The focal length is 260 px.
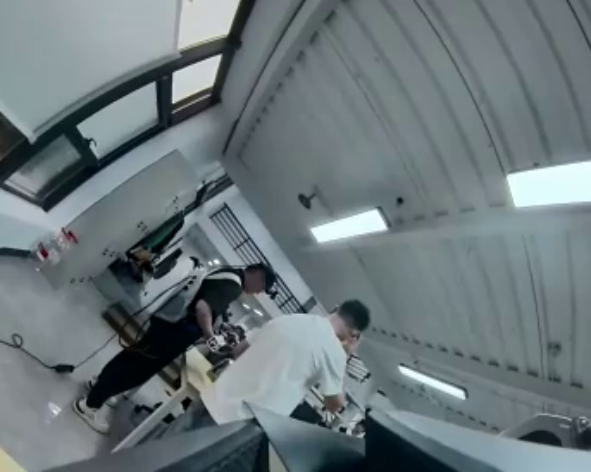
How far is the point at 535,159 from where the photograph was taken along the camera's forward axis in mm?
1197

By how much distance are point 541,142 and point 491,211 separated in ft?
1.922

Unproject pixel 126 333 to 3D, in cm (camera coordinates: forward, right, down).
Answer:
(275.8, -209.0, 110.2)

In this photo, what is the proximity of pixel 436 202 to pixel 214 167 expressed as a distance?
368.5cm

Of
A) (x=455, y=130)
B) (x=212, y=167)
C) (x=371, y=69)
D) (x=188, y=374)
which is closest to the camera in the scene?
(x=188, y=374)

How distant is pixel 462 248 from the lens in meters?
1.974

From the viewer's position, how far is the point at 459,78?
133.3cm

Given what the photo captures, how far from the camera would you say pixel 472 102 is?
1349 millimetres

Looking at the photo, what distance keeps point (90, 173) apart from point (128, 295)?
1.838 metres

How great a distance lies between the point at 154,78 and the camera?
1.832m

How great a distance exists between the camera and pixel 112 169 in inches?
94.28

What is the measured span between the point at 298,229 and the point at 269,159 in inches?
47.35

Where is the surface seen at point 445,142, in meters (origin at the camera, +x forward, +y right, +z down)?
(1.643, 1.013, -0.687)

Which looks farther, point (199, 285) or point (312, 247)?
point (312, 247)

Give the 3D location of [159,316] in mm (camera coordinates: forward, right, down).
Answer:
(1540, -890, 488)

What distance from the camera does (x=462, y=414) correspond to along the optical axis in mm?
3289

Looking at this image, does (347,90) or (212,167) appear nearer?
(347,90)

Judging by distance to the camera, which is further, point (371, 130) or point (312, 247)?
point (312, 247)

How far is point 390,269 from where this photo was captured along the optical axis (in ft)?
9.637

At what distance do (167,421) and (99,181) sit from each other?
2.352 m

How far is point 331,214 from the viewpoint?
3257mm

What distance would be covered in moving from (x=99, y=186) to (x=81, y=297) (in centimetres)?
126.1

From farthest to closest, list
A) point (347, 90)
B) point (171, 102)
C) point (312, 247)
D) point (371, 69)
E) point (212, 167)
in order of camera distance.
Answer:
point (212, 167), point (312, 247), point (171, 102), point (347, 90), point (371, 69)
